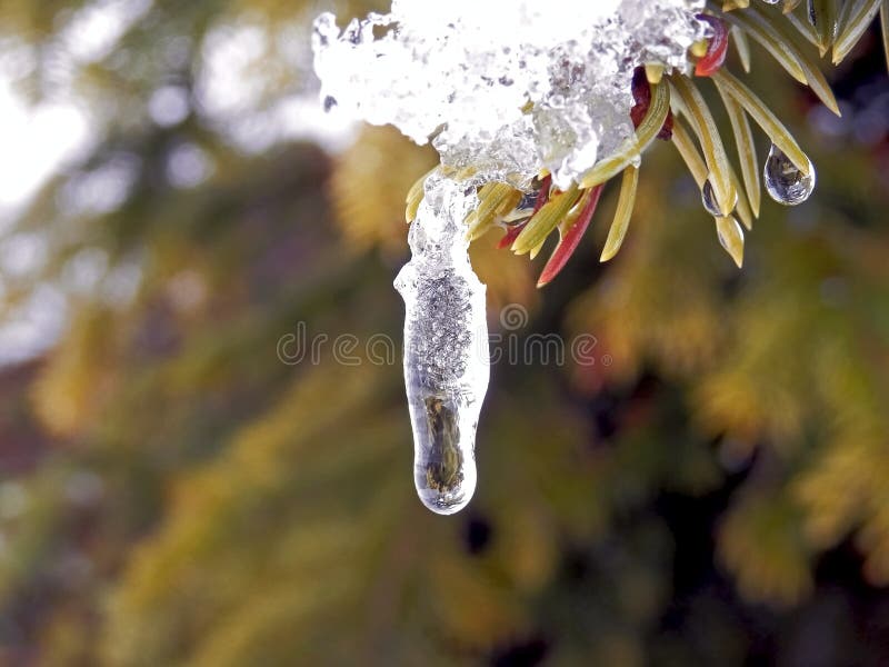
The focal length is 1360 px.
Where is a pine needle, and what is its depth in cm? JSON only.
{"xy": [708, 141], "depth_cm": 11.1}
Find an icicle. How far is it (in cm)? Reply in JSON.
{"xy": [445, 348], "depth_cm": 12.1}
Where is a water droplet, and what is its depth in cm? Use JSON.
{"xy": [787, 179], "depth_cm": 12.4}
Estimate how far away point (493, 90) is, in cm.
10.6
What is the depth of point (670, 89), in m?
0.112
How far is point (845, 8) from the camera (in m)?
0.117
